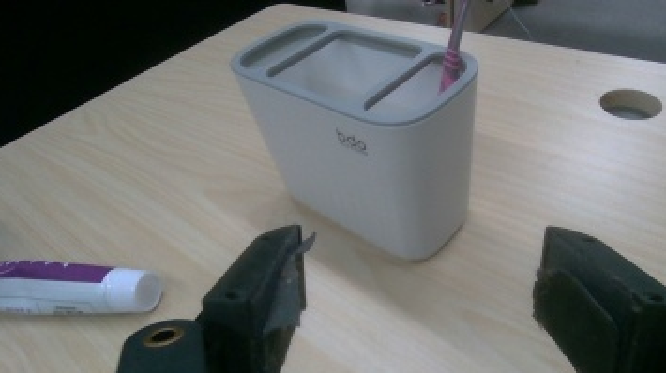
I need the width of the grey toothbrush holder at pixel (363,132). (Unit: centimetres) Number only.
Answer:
14.0
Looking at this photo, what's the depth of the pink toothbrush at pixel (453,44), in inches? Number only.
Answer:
8.6
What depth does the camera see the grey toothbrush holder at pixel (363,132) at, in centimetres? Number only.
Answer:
19.9
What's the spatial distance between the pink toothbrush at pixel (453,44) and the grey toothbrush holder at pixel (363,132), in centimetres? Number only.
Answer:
7.4
